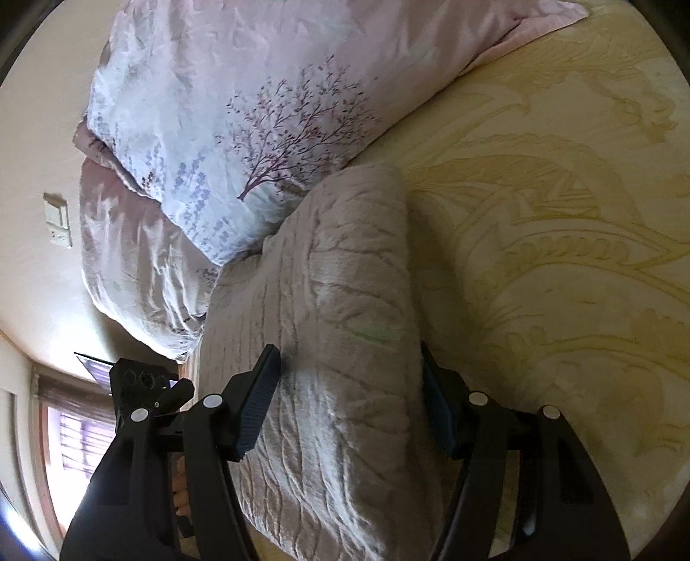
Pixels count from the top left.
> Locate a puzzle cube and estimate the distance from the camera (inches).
Not in this picture
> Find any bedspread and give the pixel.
(561, 216)
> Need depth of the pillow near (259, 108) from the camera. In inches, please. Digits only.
5.8
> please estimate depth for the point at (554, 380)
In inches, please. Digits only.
2.7
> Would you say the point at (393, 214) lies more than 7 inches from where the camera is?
No
